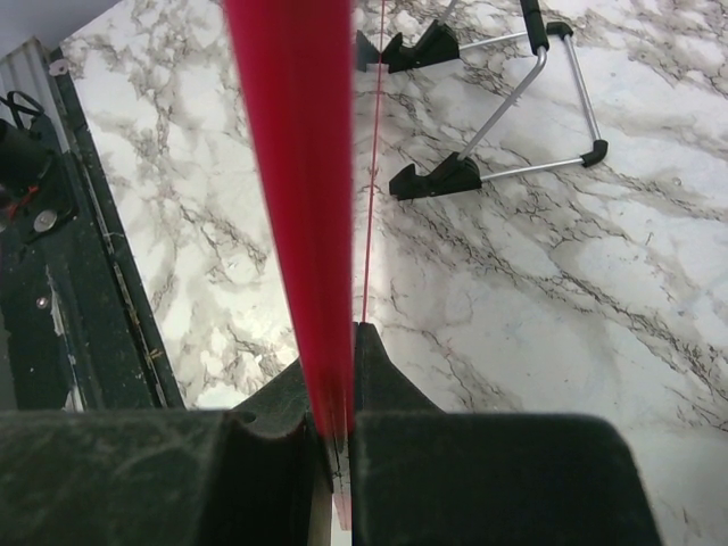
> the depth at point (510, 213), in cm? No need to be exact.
35 cm
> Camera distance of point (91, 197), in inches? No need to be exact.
19 in
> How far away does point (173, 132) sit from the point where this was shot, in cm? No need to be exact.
50 cm
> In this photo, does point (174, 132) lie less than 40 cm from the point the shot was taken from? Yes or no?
no
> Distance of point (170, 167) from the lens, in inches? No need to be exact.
19 in
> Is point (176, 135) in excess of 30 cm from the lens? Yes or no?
yes
